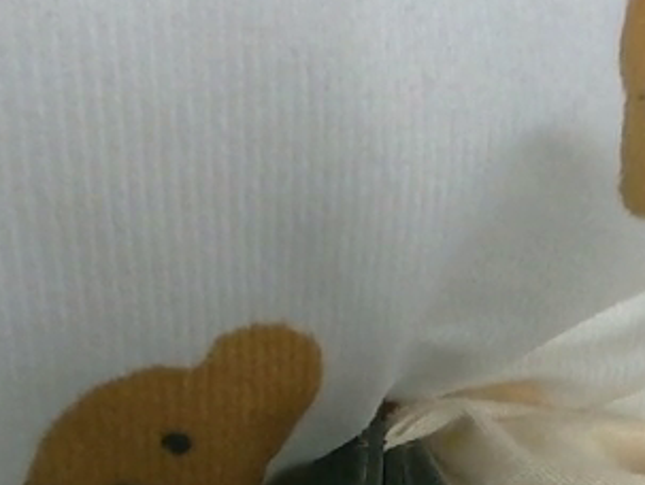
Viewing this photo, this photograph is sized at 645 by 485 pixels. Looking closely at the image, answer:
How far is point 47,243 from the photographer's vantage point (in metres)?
0.08

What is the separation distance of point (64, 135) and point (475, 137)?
0.04m

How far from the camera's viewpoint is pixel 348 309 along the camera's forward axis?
97mm

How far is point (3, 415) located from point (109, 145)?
30mm

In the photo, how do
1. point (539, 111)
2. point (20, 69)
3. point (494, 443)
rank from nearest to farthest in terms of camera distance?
point (20, 69)
point (539, 111)
point (494, 443)

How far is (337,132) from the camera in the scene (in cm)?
9.0

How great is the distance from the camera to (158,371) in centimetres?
9.1

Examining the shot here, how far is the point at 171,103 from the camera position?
3.32 inches

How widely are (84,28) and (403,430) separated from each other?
0.237ft

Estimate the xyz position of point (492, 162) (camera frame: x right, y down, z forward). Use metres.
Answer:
(0.021, -0.009, 0.100)

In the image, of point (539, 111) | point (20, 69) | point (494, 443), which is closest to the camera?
point (20, 69)

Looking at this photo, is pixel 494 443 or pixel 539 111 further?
pixel 494 443

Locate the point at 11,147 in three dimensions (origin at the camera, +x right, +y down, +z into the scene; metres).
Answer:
(-0.029, -0.009, 0.081)

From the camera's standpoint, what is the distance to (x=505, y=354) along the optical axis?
12.2 cm

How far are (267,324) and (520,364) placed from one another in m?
0.05

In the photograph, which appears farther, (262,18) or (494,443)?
(494,443)

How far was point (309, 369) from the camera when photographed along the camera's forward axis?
9.8 cm

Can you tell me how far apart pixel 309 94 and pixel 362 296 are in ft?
0.08

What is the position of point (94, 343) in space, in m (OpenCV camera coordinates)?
(-0.023, 0.011, 0.087)

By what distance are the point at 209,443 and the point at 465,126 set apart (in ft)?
0.15

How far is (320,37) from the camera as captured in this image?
89mm

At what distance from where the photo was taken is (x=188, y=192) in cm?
8.7
